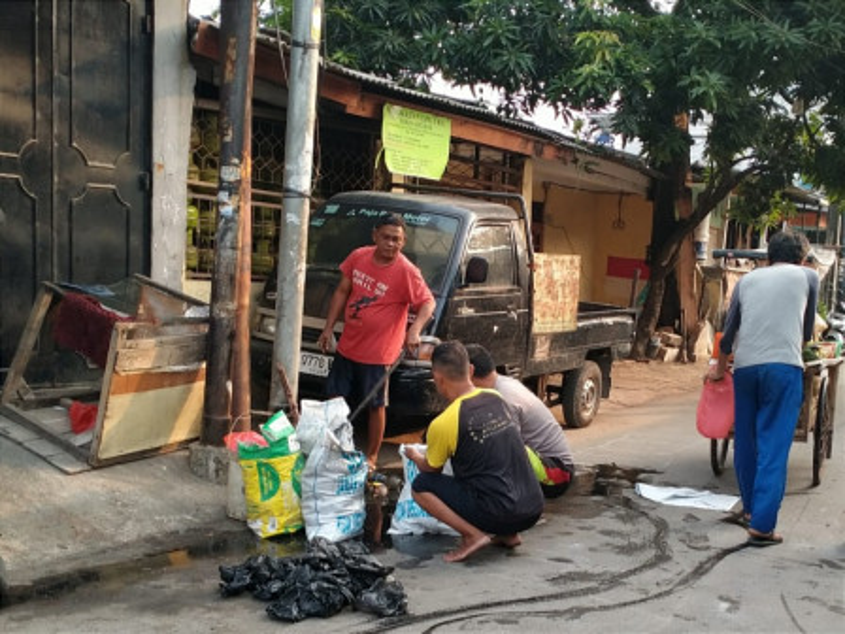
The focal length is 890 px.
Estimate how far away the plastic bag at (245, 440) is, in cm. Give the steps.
Endpoints: (225, 447), (263, 437)
Physical span ≈ 22.8 cm
Span in the image = √((263 − 225)² + (447 − 437)²) = 39 px
Distance = focal length × physical span ÷ span in the image = 890 × 22.8 ÷ 39 = 520.3 cm
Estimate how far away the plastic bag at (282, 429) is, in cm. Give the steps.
Endpoints: (276, 411), (296, 452)
Physical span ≈ 25.3 cm
Span in the image = √((296 − 276)² + (452 − 411)²) = 46 px
Distance = focal length × physical span ÷ span in the image = 890 × 25.3 ÷ 46 = 489.5 cm
